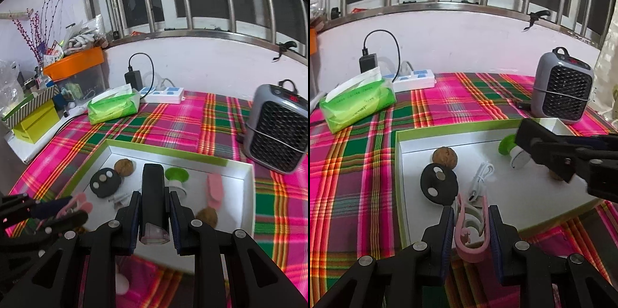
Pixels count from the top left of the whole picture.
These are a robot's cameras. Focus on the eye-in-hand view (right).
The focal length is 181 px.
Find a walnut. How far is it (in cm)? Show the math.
Pixel: (445, 156)
Edge pixels: (434, 152), (457, 161)
Apparent size = sqrt((457 - 434)**2 + (161 - 152)**2) = 25 px
Real size ~ 2.8 cm
Distance = focal length * real size / apparent size = 181 * 2.8 / 25 = 20.3 cm
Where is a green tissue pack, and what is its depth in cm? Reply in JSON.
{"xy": [358, 103], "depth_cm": 25.5}
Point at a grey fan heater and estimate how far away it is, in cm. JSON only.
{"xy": [562, 86], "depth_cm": 26.0}
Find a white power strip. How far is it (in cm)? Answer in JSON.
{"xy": [414, 81], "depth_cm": 35.9}
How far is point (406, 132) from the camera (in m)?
0.20
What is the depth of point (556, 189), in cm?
20.2
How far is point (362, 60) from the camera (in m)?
0.29
